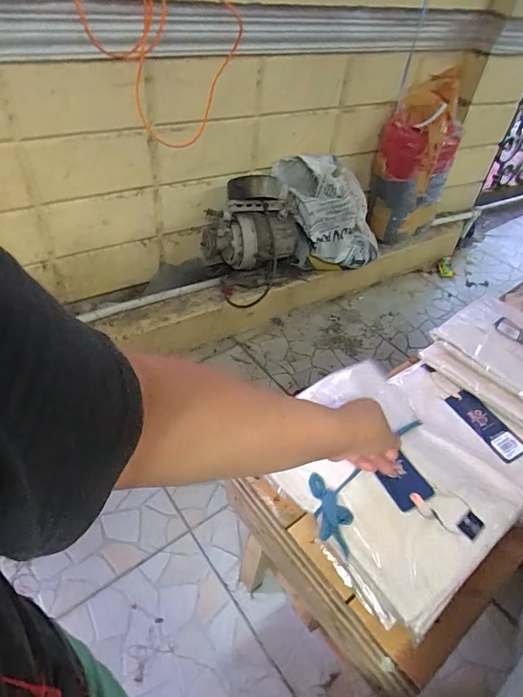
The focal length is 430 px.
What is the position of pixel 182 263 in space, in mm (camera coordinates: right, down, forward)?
(-248, -268, 1349)

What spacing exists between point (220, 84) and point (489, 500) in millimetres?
1066

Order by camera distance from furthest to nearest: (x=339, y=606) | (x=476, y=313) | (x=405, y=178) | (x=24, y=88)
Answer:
(x=405, y=178)
(x=24, y=88)
(x=476, y=313)
(x=339, y=606)

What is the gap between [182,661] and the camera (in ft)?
2.592

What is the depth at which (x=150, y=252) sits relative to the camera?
1288 millimetres

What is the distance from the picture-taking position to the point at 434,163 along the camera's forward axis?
1.394 m

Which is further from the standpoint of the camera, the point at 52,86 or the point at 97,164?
the point at 97,164

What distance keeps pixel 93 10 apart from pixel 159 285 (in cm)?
71.5

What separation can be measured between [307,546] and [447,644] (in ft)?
0.553

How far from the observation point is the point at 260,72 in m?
1.069

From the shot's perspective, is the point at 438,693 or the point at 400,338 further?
the point at 400,338

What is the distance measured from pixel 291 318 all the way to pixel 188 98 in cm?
72.0

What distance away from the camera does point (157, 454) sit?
0.284 m

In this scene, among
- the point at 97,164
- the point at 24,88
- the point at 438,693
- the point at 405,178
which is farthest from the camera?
the point at 405,178

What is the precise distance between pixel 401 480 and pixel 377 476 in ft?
0.089

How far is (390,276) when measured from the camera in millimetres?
1651

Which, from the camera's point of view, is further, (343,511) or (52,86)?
(52,86)

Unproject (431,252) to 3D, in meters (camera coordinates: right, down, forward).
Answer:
(0.696, -0.393, 1.750)

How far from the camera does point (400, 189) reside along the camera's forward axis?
1494 millimetres

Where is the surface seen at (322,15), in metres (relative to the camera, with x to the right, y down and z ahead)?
(0.140, -0.763, 0.983)

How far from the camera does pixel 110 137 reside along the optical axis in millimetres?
1013

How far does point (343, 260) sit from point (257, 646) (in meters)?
1.076

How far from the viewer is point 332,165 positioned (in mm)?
1340
